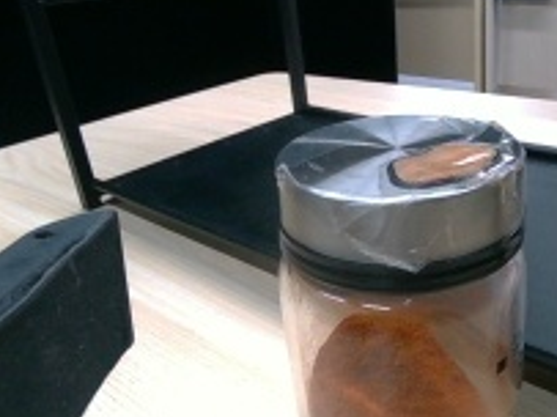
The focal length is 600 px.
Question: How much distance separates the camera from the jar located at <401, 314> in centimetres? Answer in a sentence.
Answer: The estimated depth of the jar located at <401, 314> from the camera is 13.7 cm.

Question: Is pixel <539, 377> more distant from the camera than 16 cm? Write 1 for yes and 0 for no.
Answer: 1

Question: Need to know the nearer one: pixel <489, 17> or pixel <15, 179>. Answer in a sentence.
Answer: Looking at pixel <489, 17> and pixel <15, 179>, what sits nearer the lens is pixel <15, 179>.

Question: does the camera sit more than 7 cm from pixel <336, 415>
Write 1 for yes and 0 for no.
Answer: 1

